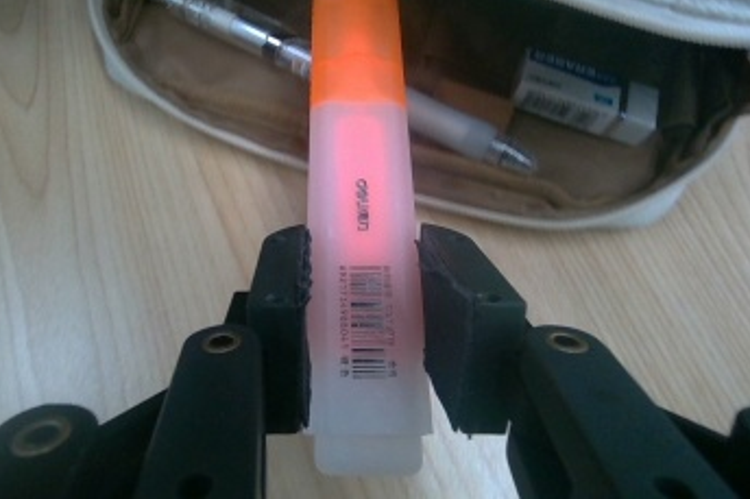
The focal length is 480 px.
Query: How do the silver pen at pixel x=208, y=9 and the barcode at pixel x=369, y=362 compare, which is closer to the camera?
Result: the barcode
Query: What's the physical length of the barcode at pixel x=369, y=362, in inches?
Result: 0.7 in
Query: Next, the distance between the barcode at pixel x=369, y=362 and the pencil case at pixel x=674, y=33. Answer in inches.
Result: 3.7 in
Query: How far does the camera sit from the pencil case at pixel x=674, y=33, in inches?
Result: 3.9 in
